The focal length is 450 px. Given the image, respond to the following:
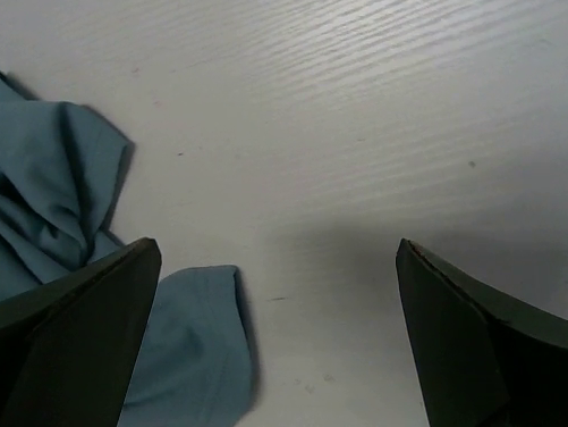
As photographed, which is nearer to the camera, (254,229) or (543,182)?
(543,182)

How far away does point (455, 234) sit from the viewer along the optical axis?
200 millimetres

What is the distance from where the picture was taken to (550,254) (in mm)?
187

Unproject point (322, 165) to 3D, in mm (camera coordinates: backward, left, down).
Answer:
(-217, -19, -24)

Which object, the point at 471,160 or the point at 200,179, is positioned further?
the point at 200,179

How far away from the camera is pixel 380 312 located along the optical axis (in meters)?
0.225

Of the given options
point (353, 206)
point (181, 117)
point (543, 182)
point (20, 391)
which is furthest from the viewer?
point (181, 117)

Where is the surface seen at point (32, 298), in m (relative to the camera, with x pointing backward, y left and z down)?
(-0.094, 0.053, 0.018)

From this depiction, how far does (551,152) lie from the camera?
176 mm

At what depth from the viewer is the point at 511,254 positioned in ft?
0.633

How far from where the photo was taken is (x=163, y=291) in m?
0.271

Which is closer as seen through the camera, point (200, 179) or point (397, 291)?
point (397, 291)

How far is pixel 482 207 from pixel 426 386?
10.2 centimetres

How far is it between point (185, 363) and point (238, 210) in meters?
0.108

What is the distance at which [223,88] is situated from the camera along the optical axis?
22.6cm

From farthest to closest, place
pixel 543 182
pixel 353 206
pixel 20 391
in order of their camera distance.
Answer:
pixel 353 206, pixel 543 182, pixel 20 391

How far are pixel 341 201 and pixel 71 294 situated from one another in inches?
5.69

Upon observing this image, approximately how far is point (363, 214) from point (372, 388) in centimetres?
9.7

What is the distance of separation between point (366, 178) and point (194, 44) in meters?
0.112

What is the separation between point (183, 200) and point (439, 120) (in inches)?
5.70

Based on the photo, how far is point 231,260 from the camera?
25.3cm

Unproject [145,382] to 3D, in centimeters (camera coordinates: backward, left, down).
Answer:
(-28.6, 8.8, 10.7)

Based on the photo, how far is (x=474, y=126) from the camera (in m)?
0.185
